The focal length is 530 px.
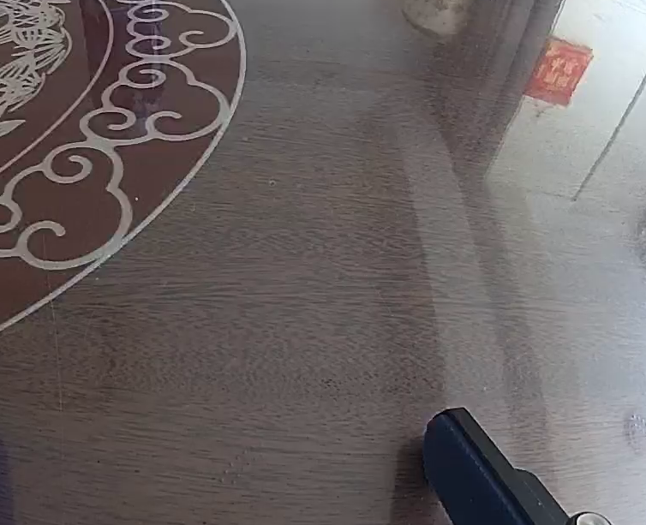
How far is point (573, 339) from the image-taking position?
0.487 ft

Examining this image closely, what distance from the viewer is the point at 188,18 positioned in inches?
8.43

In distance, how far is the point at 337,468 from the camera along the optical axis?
0.374 ft

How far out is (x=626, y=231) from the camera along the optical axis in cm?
18.4

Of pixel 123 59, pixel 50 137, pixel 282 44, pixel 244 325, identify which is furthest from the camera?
pixel 282 44

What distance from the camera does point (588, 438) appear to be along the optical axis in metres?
0.130

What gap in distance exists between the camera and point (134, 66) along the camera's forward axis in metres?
0.186

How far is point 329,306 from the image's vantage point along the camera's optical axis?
13.9cm

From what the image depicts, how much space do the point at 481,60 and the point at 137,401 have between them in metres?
0.215

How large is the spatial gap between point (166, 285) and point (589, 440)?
0.126 m

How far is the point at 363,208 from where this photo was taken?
16.2 centimetres

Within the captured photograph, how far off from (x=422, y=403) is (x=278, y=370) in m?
0.037

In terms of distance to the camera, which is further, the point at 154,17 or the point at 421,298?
the point at 154,17

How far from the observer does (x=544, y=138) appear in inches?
8.16

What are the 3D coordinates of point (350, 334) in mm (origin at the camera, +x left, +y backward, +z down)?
(-7, -135, 18)

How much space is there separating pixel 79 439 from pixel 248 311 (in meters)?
0.053

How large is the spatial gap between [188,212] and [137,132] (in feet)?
0.134

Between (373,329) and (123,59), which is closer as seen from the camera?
(373,329)

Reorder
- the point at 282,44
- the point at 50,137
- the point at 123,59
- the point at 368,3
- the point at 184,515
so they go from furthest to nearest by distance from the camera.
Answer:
the point at 368,3 → the point at 282,44 → the point at 123,59 → the point at 50,137 → the point at 184,515

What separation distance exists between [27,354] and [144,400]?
0.032 metres

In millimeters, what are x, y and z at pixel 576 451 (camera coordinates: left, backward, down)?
(-72, -127, 50)

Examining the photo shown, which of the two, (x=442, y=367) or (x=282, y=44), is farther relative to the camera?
(x=282, y=44)

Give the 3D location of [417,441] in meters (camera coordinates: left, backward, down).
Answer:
(-0.024, -0.121, 0.042)
